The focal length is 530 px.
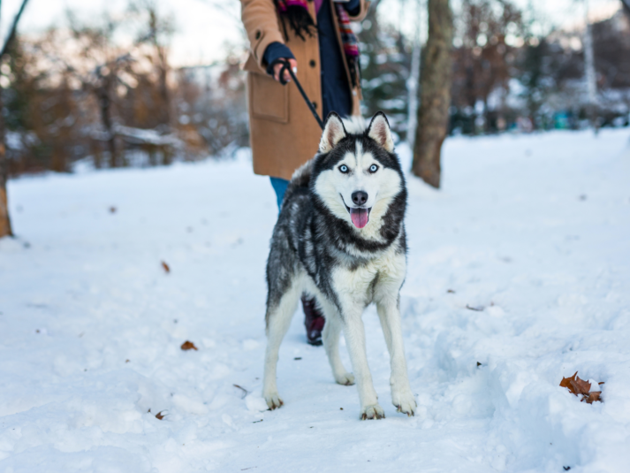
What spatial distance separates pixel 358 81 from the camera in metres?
3.64

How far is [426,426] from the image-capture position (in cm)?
230

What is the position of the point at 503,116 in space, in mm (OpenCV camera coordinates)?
(10858, -6943, 29971)

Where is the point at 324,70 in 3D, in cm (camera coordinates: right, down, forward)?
(7, -109, 352)

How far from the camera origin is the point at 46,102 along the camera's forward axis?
27.9 m

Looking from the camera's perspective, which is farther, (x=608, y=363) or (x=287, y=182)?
(x=287, y=182)

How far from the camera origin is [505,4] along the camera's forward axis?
22244 millimetres

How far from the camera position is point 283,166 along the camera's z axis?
3560 millimetres

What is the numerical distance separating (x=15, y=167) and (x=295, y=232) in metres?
24.5

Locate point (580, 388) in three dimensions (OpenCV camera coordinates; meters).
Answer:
(1.09, 0.62, 2.10)

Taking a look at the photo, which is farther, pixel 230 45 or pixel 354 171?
pixel 230 45

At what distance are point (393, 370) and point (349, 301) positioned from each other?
39 cm

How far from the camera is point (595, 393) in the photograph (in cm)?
203

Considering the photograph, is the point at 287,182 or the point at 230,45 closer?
the point at 287,182

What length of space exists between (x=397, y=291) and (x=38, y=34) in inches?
975

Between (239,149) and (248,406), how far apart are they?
23285 mm

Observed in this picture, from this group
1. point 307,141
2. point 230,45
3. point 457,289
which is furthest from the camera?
point 230,45

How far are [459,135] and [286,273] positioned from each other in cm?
2599

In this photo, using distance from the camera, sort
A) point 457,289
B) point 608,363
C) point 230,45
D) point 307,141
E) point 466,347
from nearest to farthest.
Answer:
point 608,363, point 466,347, point 307,141, point 457,289, point 230,45

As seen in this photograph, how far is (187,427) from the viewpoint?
2545 millimetres

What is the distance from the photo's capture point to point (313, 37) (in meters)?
3.35

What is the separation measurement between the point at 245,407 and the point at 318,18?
2426 mm

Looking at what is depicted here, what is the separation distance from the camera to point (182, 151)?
91.7 feet
